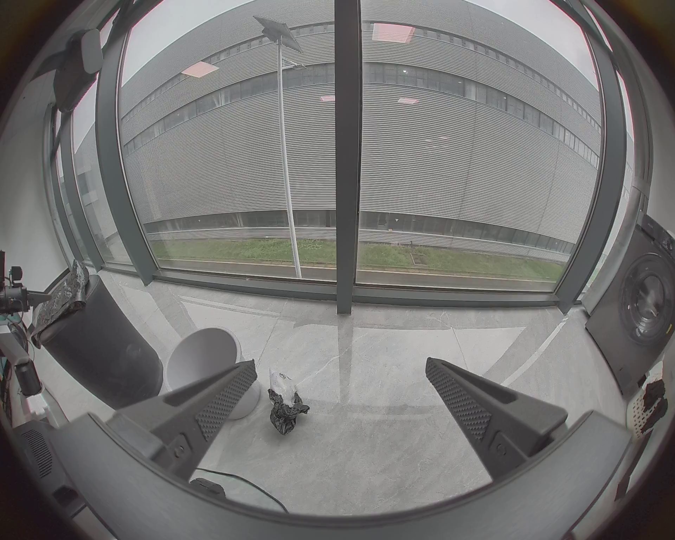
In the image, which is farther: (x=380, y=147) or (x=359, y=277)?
(x=359, y=277)

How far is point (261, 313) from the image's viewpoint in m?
0.81

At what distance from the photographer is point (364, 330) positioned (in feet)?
2.38

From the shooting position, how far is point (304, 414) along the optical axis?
46.1cm

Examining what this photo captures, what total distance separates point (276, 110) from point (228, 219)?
1.784 feet

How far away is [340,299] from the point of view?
75.5cm

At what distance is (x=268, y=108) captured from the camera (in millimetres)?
511

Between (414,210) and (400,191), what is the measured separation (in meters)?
0.10

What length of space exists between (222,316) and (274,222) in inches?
20.61

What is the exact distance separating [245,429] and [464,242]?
1.13 m

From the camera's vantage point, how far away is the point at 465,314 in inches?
29.92

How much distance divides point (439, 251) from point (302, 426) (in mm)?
885

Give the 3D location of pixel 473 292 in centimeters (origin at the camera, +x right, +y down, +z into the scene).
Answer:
(71.9, 11.4, 82.2)

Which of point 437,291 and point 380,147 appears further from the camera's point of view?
point 437,291

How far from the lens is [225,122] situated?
1.755 ft

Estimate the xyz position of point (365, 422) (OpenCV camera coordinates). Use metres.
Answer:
(0.085, 0.450, 0.440)

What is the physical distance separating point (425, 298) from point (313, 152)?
0.80 meters

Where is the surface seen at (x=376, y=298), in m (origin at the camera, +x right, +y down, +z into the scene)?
(0.184, 0.132, 0.842)

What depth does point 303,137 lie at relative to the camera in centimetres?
57.0

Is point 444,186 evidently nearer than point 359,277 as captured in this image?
Yes

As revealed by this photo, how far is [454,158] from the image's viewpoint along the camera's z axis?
56.5cm
